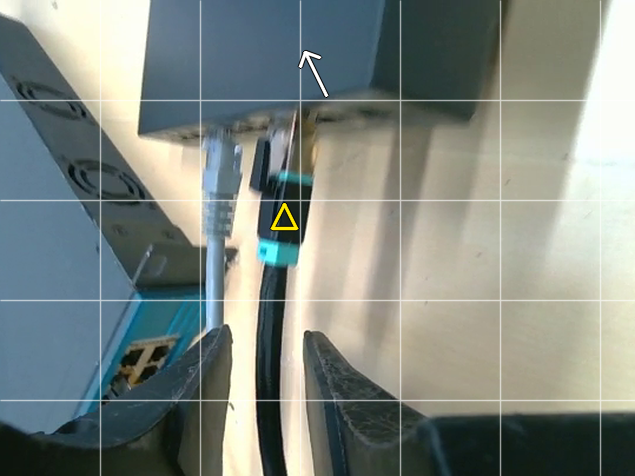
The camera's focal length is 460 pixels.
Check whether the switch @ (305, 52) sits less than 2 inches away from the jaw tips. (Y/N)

N.

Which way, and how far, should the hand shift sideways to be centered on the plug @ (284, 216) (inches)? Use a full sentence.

For the fingers to line up with the plug @ (284, 216), the hand should shift 0.2 inches to the right.

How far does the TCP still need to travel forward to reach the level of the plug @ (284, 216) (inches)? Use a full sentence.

The gripper's remaining advance to be level with the plug @ (284, 216) is 0.2 inches.

